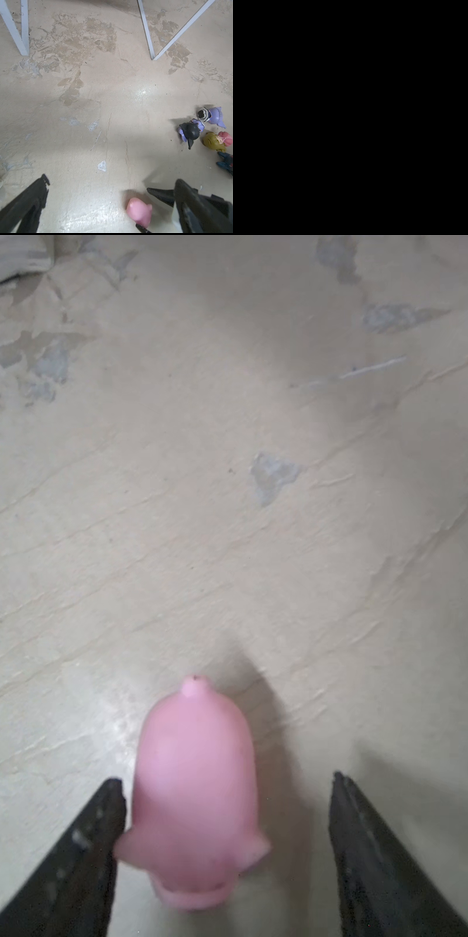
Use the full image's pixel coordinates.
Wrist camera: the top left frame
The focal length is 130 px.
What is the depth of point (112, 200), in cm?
22.8
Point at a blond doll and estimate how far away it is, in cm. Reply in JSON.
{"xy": [216, 142], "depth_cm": 28.3}
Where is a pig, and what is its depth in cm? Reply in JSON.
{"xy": [140, 210], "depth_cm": 21.2}
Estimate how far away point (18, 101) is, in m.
0.22
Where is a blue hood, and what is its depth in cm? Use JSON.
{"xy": [230, 161], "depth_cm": 29.8}
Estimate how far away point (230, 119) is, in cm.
36.2
